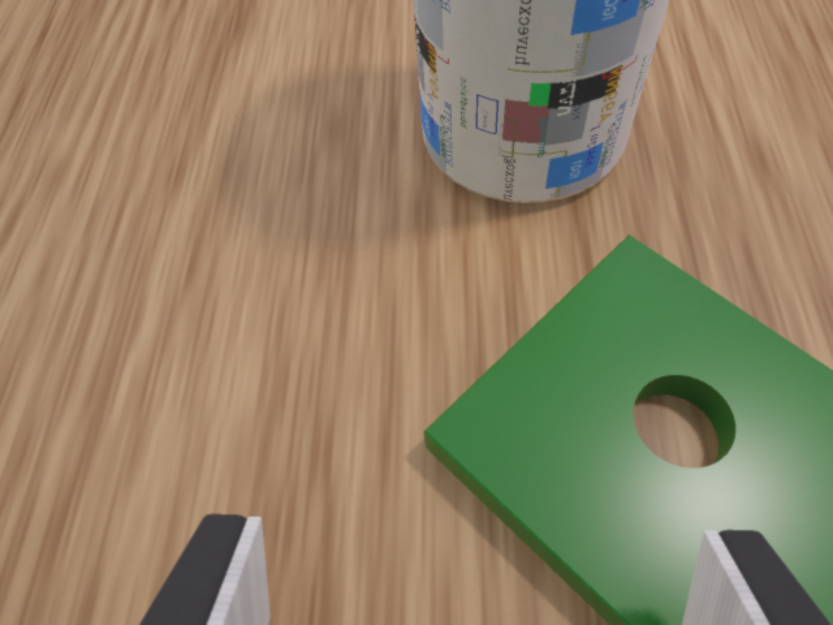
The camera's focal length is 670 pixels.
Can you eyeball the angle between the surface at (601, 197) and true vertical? 90°
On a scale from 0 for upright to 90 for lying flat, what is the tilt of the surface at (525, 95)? 0°
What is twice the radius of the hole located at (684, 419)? 0.023 meters
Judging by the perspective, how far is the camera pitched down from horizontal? 59°
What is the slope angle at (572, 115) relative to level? 90°
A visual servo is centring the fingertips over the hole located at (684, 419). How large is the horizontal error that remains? 0.062 meters
